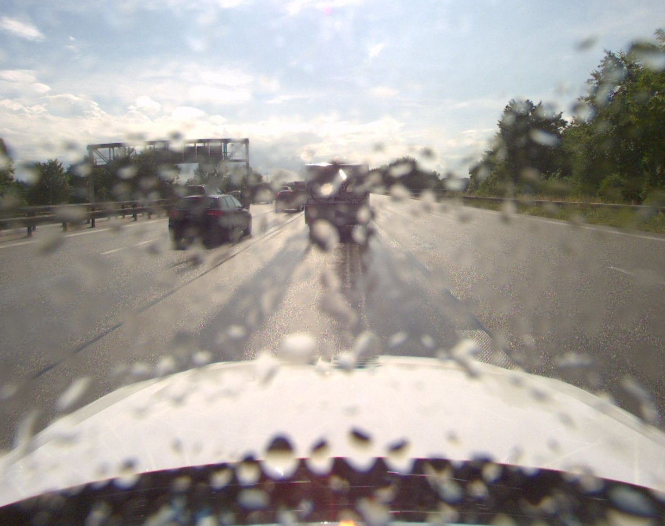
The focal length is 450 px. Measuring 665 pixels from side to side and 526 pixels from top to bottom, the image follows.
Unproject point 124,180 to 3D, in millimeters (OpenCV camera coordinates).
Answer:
(-33838, -13366, 72162)

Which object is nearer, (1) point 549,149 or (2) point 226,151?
(1) point 549,149

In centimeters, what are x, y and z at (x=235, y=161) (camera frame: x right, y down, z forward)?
(-1218, -1266, 5515)

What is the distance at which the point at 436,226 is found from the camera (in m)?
17.5

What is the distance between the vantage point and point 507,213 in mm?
25580

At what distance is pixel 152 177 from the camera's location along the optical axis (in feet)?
255

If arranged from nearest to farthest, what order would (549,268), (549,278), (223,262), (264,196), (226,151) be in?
(549,278) → (549,268) → (223,262) → (264,196) → (226,151)

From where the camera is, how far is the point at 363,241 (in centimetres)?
1461

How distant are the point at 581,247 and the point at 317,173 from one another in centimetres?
783

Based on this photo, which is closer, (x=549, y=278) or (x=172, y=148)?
(x=549, y=278)

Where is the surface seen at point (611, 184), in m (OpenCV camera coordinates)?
(13.62, -3.78, 21.47)

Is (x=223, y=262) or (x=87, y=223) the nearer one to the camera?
(x=223, y=262)

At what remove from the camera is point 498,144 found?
125 feet

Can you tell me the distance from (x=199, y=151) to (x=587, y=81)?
147 ft

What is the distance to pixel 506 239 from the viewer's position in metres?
12.7

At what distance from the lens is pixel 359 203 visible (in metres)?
14.4

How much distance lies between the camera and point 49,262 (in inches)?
391

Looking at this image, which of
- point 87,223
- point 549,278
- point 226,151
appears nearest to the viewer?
point 549,278

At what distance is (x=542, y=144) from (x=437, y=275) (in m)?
32.2

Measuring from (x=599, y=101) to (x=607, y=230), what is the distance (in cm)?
1319

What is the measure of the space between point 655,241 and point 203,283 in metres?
11.5

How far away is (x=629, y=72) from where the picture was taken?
2330 cm

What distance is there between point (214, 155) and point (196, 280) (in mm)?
51769
